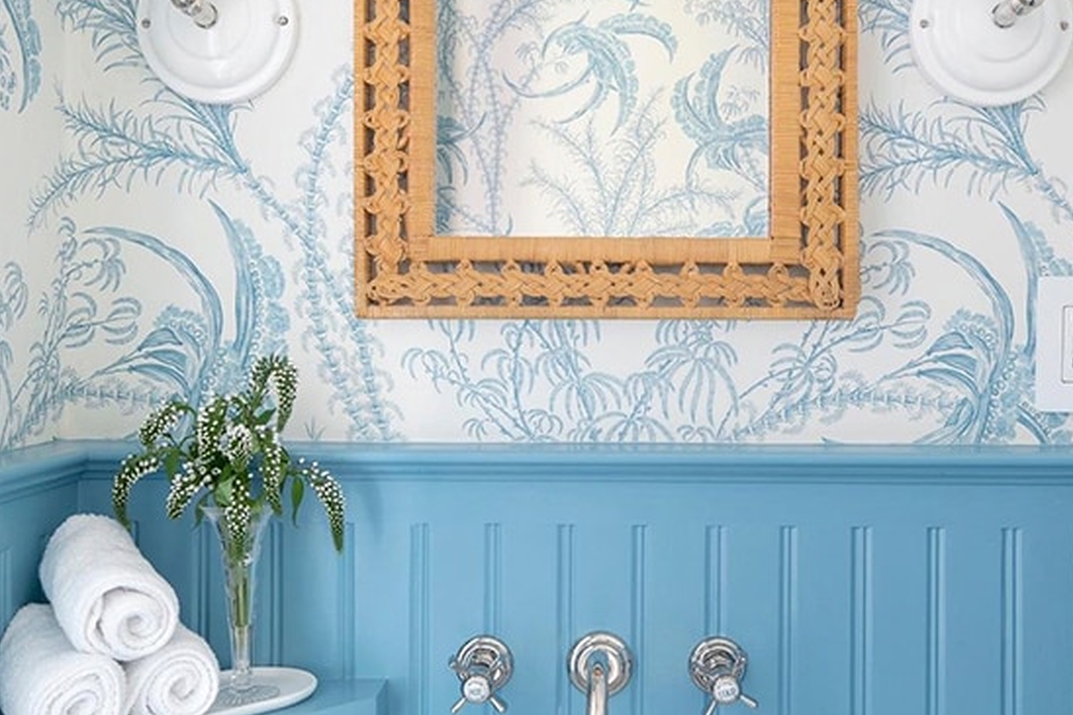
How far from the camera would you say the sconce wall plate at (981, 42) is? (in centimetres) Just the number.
161.4
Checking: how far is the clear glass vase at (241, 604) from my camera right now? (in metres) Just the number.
1.536
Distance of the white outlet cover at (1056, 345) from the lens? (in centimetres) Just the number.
162.4
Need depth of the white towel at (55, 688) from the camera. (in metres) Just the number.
1.406
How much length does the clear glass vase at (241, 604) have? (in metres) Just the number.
0.152
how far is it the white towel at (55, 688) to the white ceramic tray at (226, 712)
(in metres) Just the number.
0.140
